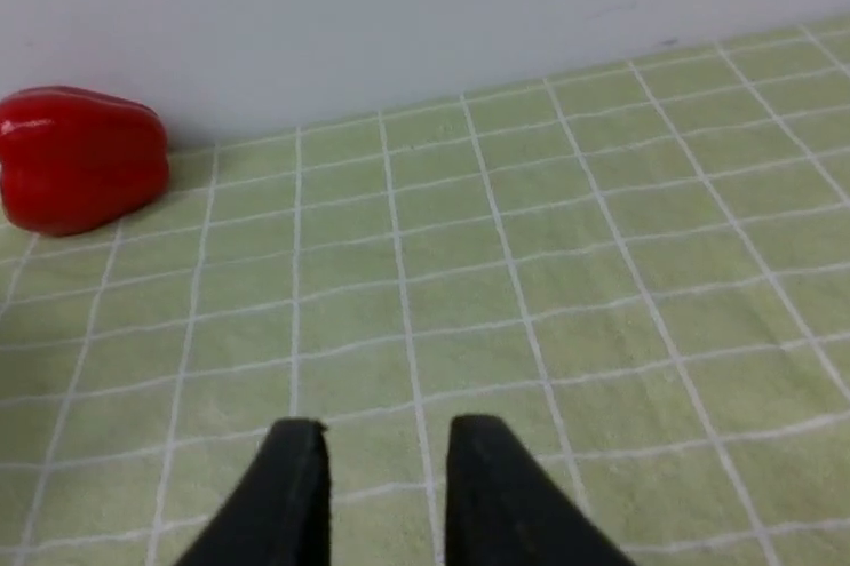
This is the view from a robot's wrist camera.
If a hand at the photo's centre retreats from the pepper seen at x=80, y=141, does it go right or left?
right
Suppose a robot drags the pepper seen at x=80, y=141 a little to the right. Relative to the image, is that toward the centre or away from the centre?
toward the centre
